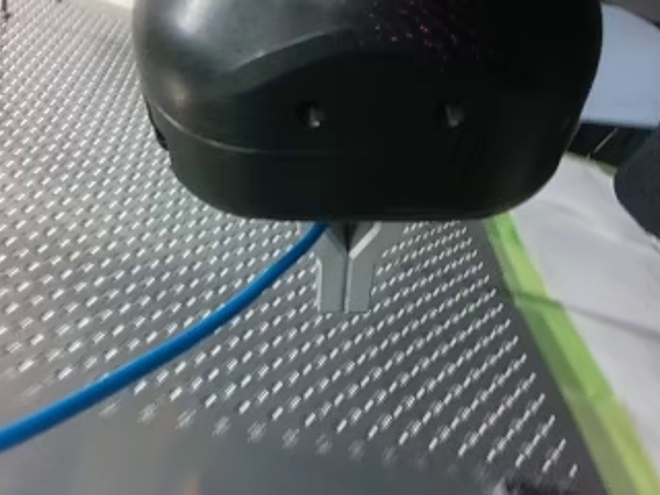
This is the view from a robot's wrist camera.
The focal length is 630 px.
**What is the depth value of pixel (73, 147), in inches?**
20.3 in

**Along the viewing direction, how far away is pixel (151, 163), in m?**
0.538 m

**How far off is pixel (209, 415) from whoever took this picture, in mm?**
341 mm

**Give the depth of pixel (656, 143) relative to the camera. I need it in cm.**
95.2 cm

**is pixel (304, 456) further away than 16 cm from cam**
Yes

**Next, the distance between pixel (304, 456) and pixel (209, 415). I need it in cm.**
5.7 cm

